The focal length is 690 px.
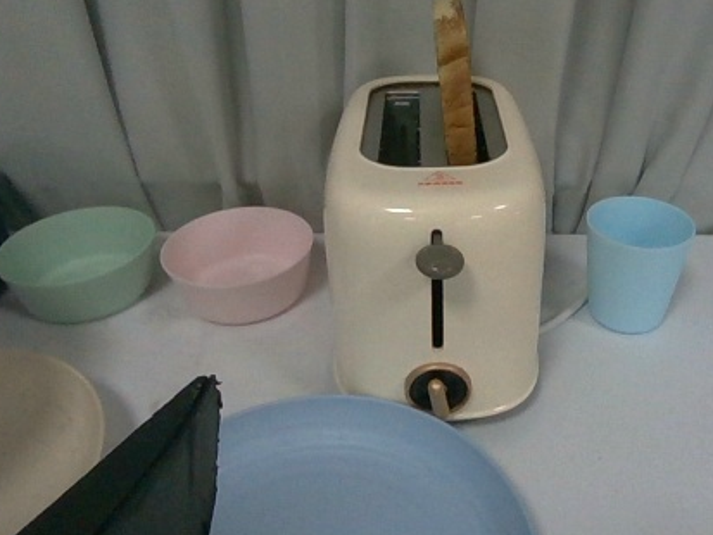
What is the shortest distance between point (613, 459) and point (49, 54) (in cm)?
49.8

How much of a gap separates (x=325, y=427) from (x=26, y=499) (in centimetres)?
17.1

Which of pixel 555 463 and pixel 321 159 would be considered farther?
pixel 321 159

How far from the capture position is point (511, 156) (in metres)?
0.388

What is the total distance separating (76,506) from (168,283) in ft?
1.704

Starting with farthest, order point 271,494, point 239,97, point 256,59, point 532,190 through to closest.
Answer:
point 239,97 → point 256,59 → point 271,494 → point 532,190

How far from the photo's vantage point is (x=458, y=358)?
15.60 inches

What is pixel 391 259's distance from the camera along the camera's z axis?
1.205 ft

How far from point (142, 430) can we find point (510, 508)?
301 mm

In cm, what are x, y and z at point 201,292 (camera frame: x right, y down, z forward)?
(-11.2, 1.8, 51.2)

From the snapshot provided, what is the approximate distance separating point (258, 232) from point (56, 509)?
0.526m

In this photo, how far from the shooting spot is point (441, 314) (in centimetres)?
37.8

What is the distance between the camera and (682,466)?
40.0cm

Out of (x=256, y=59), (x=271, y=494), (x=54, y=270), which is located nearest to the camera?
(x=271, y=494)

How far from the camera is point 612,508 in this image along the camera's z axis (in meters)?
0.382

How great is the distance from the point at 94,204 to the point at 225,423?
0.308 meters

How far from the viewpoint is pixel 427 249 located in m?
0.347

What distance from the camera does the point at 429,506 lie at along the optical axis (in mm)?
380

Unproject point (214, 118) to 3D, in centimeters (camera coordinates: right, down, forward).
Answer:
(-11.2, -11.9, 55.3)

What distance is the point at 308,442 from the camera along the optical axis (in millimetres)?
423

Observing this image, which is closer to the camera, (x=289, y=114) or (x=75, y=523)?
(x=75, y=523)

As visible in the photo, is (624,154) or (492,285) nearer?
(492,285)

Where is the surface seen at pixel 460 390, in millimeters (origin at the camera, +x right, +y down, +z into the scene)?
(60, 71, 400)
